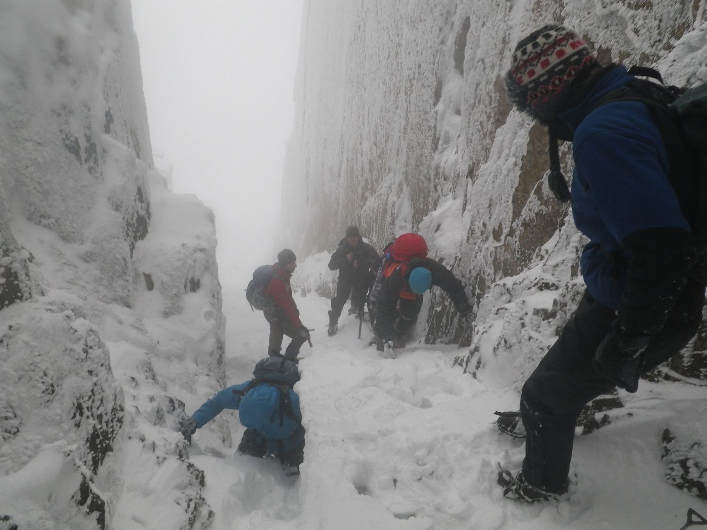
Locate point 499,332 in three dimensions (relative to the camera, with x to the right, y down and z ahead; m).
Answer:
(1.25, 0.58, 3.13)

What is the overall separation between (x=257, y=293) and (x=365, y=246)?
2162 millimetres

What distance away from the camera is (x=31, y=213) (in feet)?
13.0

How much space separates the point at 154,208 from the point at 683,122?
662 cm

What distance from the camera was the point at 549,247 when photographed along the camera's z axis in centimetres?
327

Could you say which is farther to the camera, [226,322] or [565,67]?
[226,322]

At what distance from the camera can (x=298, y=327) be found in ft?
18.5

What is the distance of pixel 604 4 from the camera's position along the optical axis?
9.98 feet

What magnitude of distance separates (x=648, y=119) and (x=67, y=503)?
2989 millimetres

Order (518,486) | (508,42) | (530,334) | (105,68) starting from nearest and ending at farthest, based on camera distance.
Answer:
(518,486), (530,334), (508,42), (105,68)

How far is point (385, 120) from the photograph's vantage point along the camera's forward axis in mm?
8500

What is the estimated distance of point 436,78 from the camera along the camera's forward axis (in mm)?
6156

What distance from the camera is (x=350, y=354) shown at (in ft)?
14.2

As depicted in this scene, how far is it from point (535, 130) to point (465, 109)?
1957 millimetres

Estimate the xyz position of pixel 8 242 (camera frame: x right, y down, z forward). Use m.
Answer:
(-2.26, -0.15, 2.39)

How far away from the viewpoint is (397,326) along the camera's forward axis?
5.16 meters

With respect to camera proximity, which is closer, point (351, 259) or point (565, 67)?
point (565, 67)

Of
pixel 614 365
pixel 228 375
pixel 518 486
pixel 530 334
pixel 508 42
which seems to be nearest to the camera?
pixel 614 365

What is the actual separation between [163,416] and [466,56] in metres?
5.89

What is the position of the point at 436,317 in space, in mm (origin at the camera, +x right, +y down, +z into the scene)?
(1174, 745, 5156)

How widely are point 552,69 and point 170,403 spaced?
153 inches

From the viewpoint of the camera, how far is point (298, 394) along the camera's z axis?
3490mm

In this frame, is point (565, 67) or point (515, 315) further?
point (515, 315)
